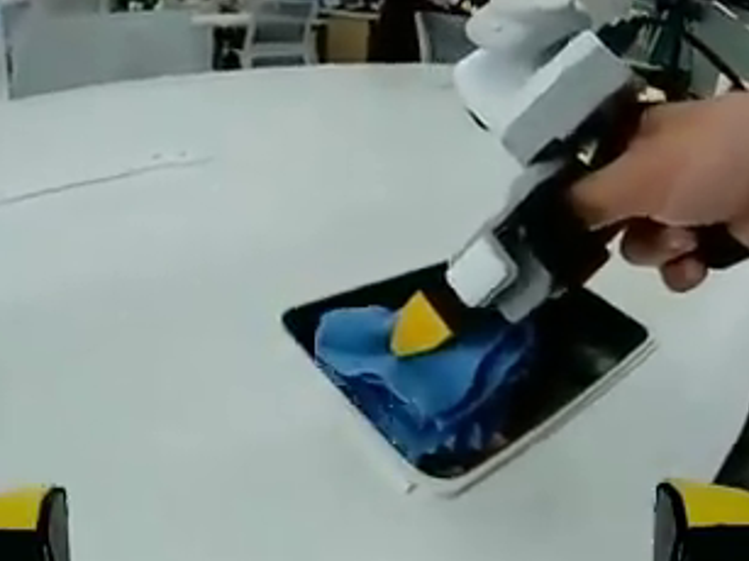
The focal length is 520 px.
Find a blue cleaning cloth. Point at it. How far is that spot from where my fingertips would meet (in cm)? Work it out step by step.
Where the fingertips would meet: pixel (342, 485), depth: about 12.4 cm
Blue cleaning cloth: pixel (440, 403), depth: about 25.8 cm
Forward = object depth - fingertip depth = 25.8 - 12.4 = 13.4 cm
Right of the fingertips: about 4.7 cm
Down from the fingertips: about 0.9 cm
Distance = sqrt(forward^2 + right^2 + down^2) = sqrt(13.4^2 + 4.7^2 + 0.9^2) = 14.2 cm
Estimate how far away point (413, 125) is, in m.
0.84
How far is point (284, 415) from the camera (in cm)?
27.9
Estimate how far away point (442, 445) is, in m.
0.26
